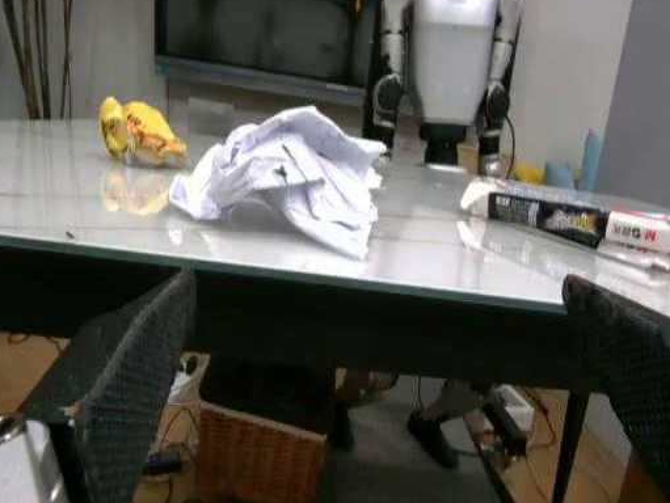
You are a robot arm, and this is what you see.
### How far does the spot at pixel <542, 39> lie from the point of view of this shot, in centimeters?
252.9 cm.

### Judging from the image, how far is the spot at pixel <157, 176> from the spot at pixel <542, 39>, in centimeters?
268.5 cm.

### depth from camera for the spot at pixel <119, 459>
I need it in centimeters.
8.0 cm.

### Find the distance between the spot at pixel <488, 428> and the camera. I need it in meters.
1.560 m.

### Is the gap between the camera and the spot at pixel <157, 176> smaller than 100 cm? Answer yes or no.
Yes.

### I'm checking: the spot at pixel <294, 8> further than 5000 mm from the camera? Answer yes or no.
No.

